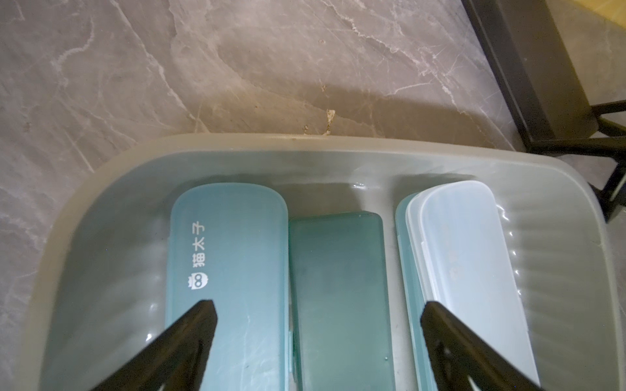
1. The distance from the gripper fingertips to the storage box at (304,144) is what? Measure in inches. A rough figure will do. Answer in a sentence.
From the fingertips, the distance to the storage box at (304,144) comes to 3 in.
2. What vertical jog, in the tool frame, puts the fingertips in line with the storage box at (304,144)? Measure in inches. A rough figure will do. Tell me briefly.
Move 2 in up.
